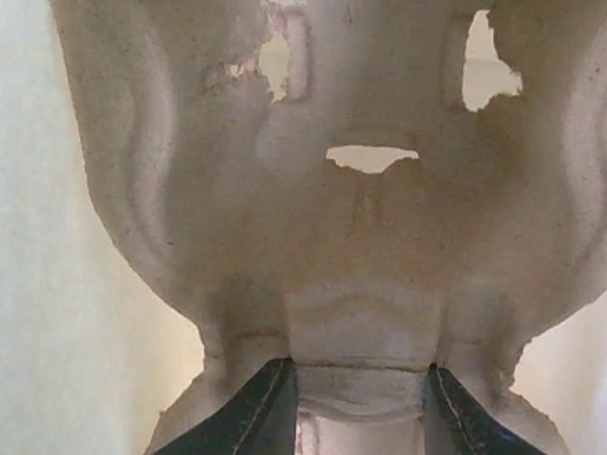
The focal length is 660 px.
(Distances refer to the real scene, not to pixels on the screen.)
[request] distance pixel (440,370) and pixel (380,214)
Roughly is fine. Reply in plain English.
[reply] About 4 cm apart.
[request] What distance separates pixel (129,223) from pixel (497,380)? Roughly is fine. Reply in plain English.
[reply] About 8 cm, straight-line.
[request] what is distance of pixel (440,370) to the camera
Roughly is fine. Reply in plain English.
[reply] 13 cm from the camera.
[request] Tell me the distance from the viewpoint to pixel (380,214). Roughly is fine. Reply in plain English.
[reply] The depth is 15 cm.
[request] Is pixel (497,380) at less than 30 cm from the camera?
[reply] yep
